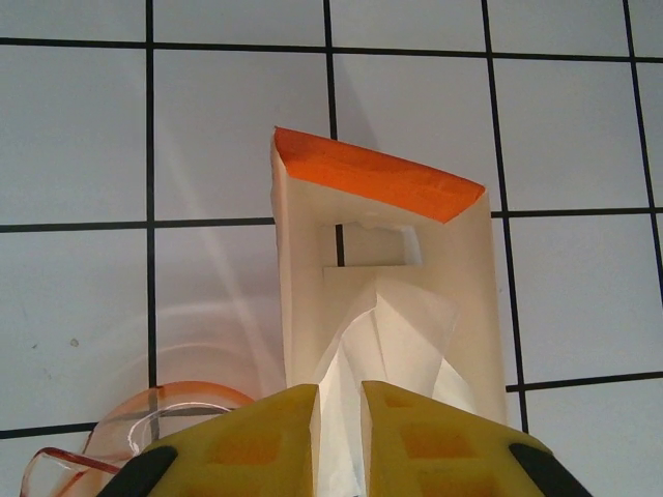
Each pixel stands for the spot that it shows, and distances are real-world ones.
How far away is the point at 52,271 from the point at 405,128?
0.671ft

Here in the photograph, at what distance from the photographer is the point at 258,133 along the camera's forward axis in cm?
22.6

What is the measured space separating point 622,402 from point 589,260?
0.085 m

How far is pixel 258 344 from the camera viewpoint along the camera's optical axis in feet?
0.705

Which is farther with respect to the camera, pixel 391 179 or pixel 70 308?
pixel 70 308

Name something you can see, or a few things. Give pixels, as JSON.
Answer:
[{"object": "cream holder", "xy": [312, 280]}, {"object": "coffee filter", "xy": [385, 334]}]

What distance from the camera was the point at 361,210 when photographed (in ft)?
0.704

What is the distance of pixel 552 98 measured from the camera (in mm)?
253

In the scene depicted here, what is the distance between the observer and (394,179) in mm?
98

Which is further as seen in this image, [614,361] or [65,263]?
[614,361]

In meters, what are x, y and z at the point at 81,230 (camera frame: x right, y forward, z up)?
(-0.129, 0.209, 0.012)

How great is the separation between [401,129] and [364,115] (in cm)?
2.3

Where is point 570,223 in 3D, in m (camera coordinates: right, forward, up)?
(0.145, 0.246, 0.018)

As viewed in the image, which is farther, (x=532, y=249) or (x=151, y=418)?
(x=532, y=249)

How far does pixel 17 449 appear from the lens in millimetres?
195

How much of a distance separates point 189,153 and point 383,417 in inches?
7.50

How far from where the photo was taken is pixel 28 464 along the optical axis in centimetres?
19.4

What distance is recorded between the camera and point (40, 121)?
21.2 centimetres
